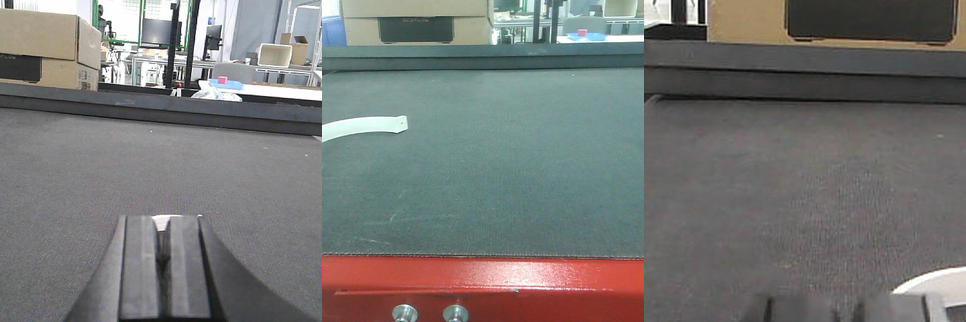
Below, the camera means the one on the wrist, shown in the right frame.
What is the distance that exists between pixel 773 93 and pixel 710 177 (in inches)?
13.45

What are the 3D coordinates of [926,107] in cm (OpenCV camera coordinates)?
(17.1, -7.6, 103.7)

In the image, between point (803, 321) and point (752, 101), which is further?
point (752, 101)

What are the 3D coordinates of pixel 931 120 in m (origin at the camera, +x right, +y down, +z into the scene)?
(0.164, -0.053, 0.963)

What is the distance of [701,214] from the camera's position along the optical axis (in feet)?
2.140

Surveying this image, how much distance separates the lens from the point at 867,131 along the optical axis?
911mm

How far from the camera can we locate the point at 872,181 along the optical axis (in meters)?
0.732

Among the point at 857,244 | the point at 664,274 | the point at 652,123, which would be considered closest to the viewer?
the point at 664,274

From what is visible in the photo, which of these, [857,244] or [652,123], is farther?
[652,123]

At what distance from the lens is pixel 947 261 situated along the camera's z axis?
22.13 inches

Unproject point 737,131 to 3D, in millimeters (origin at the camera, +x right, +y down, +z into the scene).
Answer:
(-82, -37, 912)

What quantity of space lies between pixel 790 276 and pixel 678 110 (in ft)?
1.742

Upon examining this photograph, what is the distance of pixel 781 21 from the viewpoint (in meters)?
1.057

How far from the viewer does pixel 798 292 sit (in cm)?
51.5

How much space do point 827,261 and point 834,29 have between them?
561 mm

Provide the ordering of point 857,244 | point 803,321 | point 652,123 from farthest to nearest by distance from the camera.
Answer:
point 652,123, point 857,244, point 803,321

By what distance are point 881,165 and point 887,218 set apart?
14.8cm

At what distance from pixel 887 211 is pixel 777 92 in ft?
1.465

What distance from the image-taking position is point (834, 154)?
2.691 ft

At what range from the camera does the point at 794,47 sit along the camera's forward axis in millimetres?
1038

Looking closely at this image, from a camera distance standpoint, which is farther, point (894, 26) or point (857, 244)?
point (894, 26)

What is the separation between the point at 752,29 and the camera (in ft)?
3.481

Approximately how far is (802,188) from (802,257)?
0.154m
